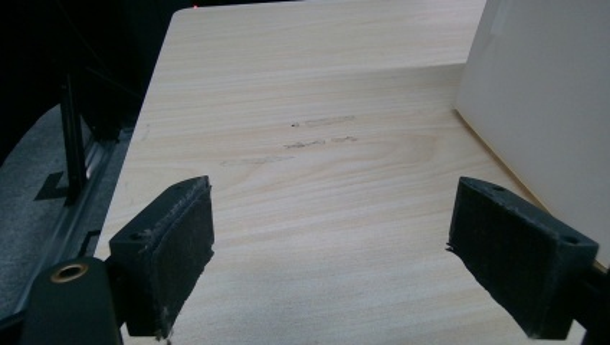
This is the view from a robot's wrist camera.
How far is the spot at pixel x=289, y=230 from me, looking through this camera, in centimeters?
It's roughly 18.0 cm from the lens.
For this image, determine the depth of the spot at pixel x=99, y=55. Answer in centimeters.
Approximately 115.4 cm.
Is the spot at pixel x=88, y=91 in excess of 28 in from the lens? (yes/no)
Yes.
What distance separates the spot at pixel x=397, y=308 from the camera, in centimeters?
About 14.8 cm from the camera.
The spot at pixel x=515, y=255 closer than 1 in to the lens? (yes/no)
No.
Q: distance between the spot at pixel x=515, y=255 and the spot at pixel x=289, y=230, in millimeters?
roughly 121 mm
